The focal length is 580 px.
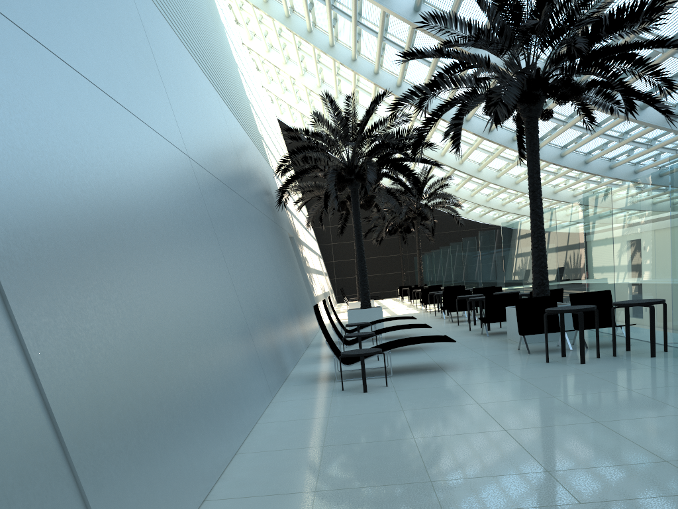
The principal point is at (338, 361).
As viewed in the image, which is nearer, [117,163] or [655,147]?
[117,163]

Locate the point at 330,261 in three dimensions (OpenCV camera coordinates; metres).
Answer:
(-0.64, -7.14, 41.03)

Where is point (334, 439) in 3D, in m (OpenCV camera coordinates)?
(-0.04, 0.73, 5.44)

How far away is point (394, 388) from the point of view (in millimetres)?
7659

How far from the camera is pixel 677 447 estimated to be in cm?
429

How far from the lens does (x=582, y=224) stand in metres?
11.7

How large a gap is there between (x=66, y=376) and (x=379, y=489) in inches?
85.2

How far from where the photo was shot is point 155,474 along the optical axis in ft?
11.5

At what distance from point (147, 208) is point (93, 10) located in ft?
6.52

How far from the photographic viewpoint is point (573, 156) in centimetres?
2178

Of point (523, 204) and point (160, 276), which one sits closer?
point (160, 276)

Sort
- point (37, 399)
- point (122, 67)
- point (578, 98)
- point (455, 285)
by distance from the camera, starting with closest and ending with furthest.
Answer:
point (37, 399), point (122, 67), point (578, 98), point (455, 285)

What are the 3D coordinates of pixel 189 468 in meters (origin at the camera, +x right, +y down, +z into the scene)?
(-1.05, 0.75, 4.06)

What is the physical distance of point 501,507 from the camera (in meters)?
3.53

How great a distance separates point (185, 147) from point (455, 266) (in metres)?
18.5

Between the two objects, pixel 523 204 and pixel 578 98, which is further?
pixel 523 204

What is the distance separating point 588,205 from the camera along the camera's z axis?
10296mm

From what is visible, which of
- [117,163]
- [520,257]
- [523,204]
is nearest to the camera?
[117,163]

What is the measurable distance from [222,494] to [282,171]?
1356cm

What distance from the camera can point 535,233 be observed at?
10.9 m

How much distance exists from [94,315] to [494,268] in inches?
671

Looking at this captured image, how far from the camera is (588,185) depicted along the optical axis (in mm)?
26326

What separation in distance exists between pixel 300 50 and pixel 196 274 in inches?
876
